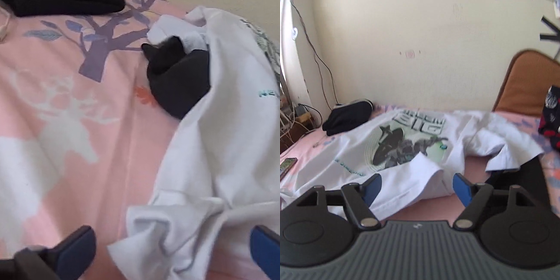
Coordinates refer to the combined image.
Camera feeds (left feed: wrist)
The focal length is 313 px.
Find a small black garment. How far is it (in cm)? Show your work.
Position in the image: (178, 80)
Endpoints: (148, 83), (209, 71)
Size in the image = √((209 - 148)² + (83 - 71)²) = 62 px
True size ≈ 5.8 cm
Distance from the camera = focal length × true size / size in the image = 313 × 5.8 / 62 = 29.3 cm
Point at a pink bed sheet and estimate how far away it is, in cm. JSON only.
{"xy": [36, 130], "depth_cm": 20.0}
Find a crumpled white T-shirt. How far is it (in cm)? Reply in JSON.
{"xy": [254, 139], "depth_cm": 24.6}
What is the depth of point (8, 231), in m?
0.14
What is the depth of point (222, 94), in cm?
26.1
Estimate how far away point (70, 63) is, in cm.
27.4
